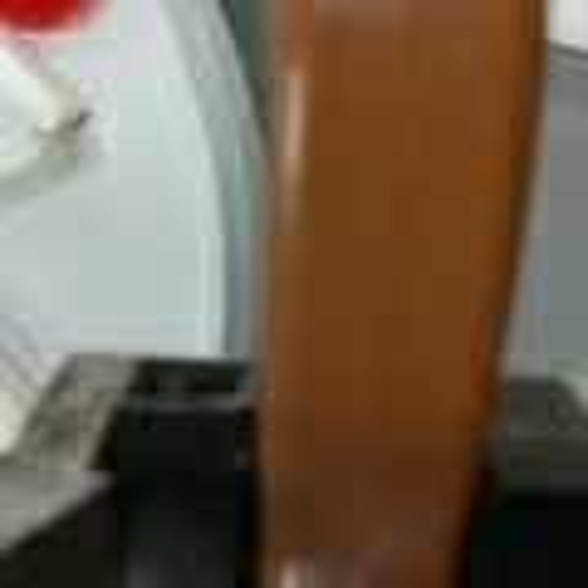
Looking through the camera, the surface at [56, 320] is about 23.6 centimeters away.
The camera is separated from the surface at [570, 316] by 25.6 centimeters.
Measured point to point, the surface at [36, 110] and the surface at [26, 149] are 1.1 centimeters apart.
Seen from the camera, the surface at [75, 296] lies at a depth of 22.8 centimeters.
The estimated distance from the surface at [570, 316] to the surface at [56, 320] is 17.1 centimeters.
In camera coordinates, the surface at [36, 110] has a depth of 20.7 centimeters.
The surface at [149, 120] and the surface at [110, 71] are 1.7 centimeters apart.
